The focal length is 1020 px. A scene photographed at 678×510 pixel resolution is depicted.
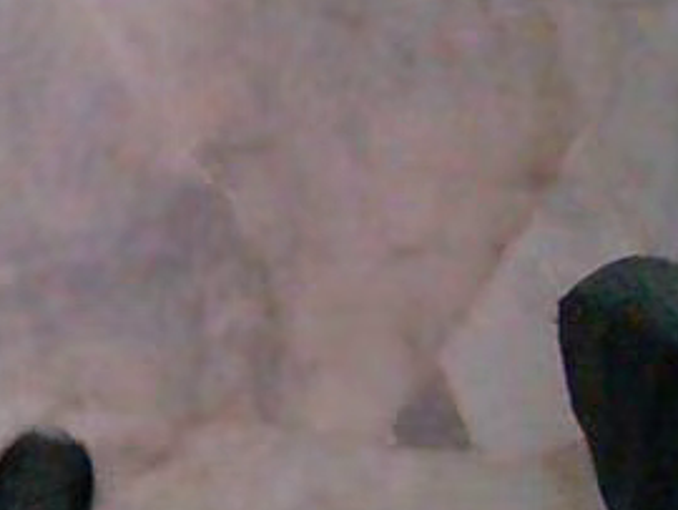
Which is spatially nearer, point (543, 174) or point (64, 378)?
point (64, 378)

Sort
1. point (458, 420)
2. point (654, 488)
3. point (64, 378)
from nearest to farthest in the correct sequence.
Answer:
point (654, 488)
point (64, 378)
point (458, 420)

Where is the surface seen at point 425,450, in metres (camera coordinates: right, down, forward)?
(0.054, 0.127, 0.683)

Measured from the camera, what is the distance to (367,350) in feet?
2.204

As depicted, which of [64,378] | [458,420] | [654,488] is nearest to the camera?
[654,488]

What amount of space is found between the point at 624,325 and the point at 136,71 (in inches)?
22.44

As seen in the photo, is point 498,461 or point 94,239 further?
point 498,461

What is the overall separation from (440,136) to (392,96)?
0.134 feet

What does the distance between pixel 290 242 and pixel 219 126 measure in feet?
0.284

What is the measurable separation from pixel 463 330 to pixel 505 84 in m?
0.163

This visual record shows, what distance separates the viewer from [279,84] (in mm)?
655

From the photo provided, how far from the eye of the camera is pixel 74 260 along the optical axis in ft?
2.039

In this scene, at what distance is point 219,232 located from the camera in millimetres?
646

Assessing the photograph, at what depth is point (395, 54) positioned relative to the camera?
67.4 centimetres

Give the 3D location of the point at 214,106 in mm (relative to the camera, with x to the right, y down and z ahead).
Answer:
(-79, -94, 644)

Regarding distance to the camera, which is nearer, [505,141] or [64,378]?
[64,378]

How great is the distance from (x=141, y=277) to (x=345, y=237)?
13.4cm

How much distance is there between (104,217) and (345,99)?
0.567ft

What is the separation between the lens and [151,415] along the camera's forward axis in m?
0.635

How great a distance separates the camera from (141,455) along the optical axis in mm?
634

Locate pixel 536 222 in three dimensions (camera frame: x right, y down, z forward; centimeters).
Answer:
(12.6, -2.2, 70.0)

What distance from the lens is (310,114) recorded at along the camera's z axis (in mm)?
660

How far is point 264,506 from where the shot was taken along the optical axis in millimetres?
655
